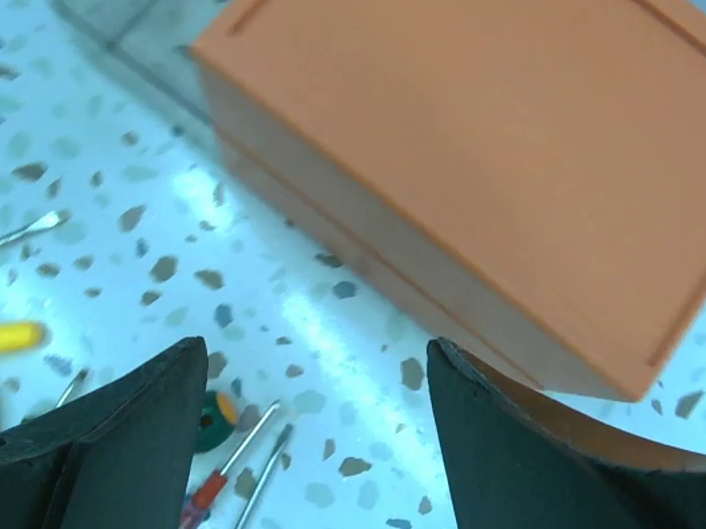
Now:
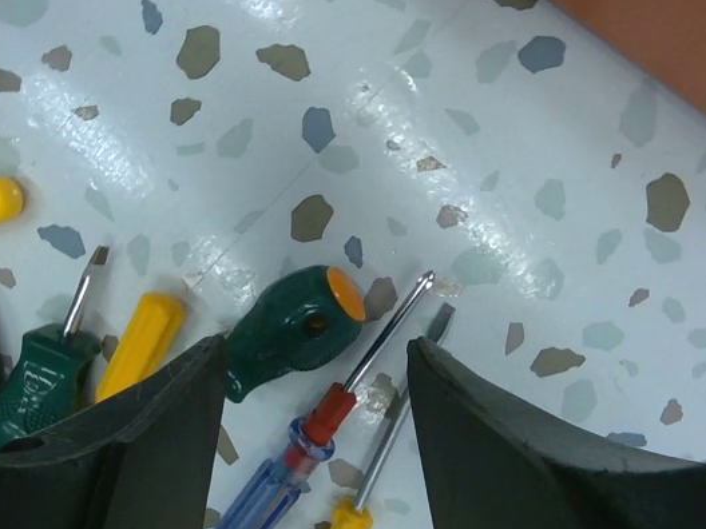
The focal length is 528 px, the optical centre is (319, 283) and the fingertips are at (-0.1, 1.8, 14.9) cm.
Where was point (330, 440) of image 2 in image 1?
[208, 508]
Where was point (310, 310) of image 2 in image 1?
[204, 412]
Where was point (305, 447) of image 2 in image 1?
[191, 512]
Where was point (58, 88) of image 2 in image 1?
[78, 278]
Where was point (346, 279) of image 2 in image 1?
[229, 401]
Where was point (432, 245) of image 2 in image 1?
[282, 387]
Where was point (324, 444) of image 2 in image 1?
[203, 509]
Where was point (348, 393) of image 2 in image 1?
[222, 475]
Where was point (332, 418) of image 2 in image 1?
[210, 492]
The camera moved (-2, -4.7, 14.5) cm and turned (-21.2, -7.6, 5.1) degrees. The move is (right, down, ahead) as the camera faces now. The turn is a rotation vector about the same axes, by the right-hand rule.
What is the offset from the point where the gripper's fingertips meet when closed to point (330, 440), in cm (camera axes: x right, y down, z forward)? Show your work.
Same point in image 1: (208, 508)
Lens distortion: small
Without the rotation = (208, 508) rotated by (21.2, 7.6, -5.1) degrees = (296, 304)
Parallax in y = 304 - 440 = -136 px
Pixels from centre = 304 - 283 = 21 px
Depth = (focal length * move down - pixels from centre * move ahead) / parallax = (528 * (-4.7) - 21 * 14.5) / (-136) = (-2481.6 - 304.5) / (-136) = -2786.1 / (-136) = 20.5 cm
Right of the camera = (x - centre x) * depth / focal length = (330 - 319) * 20.5 / 528 = 0.4 cm
Down from the camera = (y - centre y) * depth / focal length = (440 - 283) * 20.5 / 528 = 6.1 cm
Offset = (right, down, depth) - fingertips = (0.4, 6.1, 20.5) - (-0.1, 1.8, 14.9) = (0.5, 4.3, 5.6) cm
Would closing now pinch that exact spot? no
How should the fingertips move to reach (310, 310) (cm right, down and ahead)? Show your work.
Same point in image 1: (204, 412)
Lens distortion: small
Without the rotation = (204, 412) rotated by (21.2, 7.6, -5.1) degrees = (281, 219)
Parallax in y = 219 - 310 = -91 px
Pixels from centre = 219 - 283 = -64 px
Depth = (focal length * move down - pixels from centre * move ahead) / parallax = (528 * (-4.7) - (-64) * 14.5) / (-91) = (-2481.6 - (-928)) / (-91) = -1553.6 / (-91) = 17.1 cm
Right of the camera = (x - centre x) * depth / focal length = (310 - 319) * 17.1 / 528 = -0.3 cm
Down from the camera = (y - centre y) * depth / focal length = (310 - 283) * 17.1 / 528 = 0.9 cm
Offset = (right, down, depth) - fingertips = (-0.3, 0.9, 17.1) - (-0.1, 1.8, 14.9) = (-0.2, -0.9, 2.2) cm
Would closing now pinch that exact spot? no
